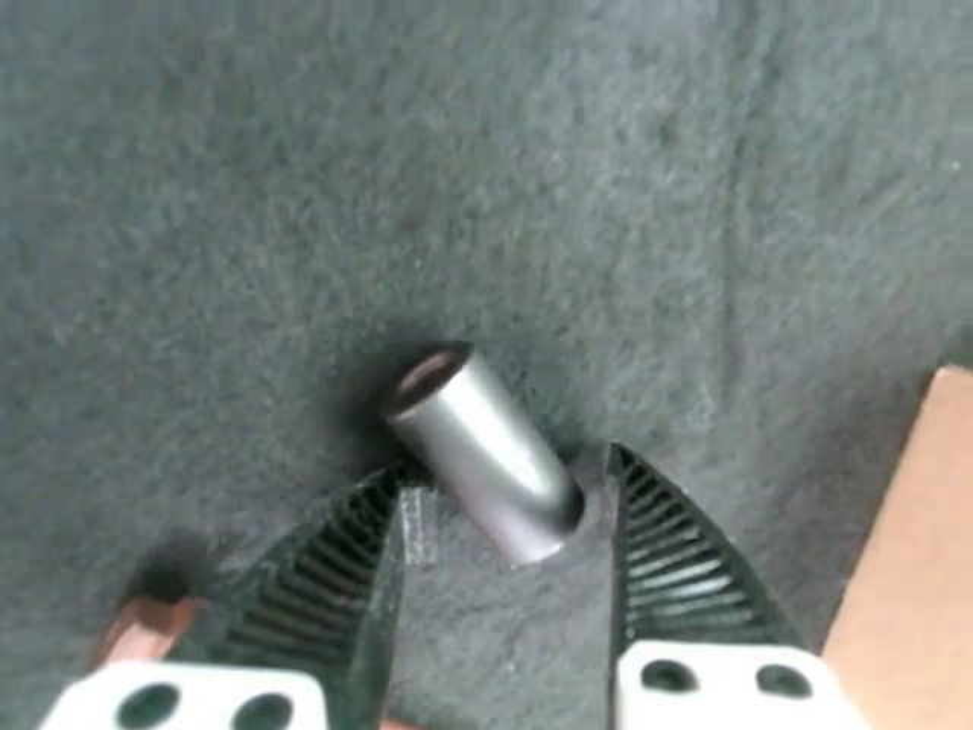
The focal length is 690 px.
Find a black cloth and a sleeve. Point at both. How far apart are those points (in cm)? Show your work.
Black cloth: at (230, 183), depth ≈ 11.3 cm
Sleeve: at (484, 450), depth ≈ 11.4 cm
Offset across the image ≈ 6.0 cm
Depth offset = 11.4 - 11.3 = 0.1 cm
Total distance = √(offset across the image² + depth offset²) = √(6.0² + 0.1²) = 6.0 cm
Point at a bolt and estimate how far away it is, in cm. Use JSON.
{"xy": [145, 624], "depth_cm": 11.9}
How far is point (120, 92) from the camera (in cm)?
10.6
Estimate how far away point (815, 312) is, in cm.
15.1
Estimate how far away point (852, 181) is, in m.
0.144
